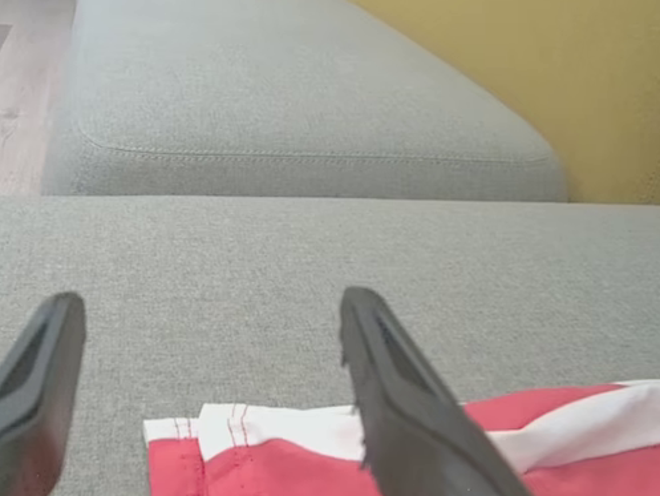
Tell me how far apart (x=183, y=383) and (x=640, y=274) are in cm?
29.8

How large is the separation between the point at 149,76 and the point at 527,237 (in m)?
0.448

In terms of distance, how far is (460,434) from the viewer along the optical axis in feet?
0.262

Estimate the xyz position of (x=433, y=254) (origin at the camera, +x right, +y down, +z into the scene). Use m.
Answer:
(0.061, 0.004, 0.415)

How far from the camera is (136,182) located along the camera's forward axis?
0.599 m

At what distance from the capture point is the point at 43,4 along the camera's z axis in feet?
7.942

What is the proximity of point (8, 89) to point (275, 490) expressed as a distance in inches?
65.58

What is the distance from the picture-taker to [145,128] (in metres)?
0.619

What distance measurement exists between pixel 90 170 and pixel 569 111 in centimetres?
56.4

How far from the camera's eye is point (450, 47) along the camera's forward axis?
1076 mm

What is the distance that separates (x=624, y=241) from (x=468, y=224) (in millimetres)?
104

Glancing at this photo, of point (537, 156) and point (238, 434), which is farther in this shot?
point (537, 156)

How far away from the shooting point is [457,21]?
106.5 centimetres

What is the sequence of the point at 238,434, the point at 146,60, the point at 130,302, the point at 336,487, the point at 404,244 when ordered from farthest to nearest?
the point at 146,60, the point at 404,244, the point at 130,302, the point at 238,434, the point at 336,487

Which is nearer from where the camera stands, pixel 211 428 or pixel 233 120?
pixel 211 428

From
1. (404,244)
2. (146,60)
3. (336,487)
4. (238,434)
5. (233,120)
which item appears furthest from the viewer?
(146,60)

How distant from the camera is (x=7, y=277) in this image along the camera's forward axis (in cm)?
32.2

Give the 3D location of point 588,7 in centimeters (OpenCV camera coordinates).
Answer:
(29.2, -27.7, 80.7)

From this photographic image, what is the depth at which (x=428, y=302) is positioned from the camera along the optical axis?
1.192 ft

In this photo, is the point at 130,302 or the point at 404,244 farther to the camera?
the point at 404,244

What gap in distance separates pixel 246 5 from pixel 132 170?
1.845 feet

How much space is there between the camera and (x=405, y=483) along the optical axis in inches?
3.31

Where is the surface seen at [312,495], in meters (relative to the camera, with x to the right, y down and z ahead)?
(-0.006, 0.080, 0.212)
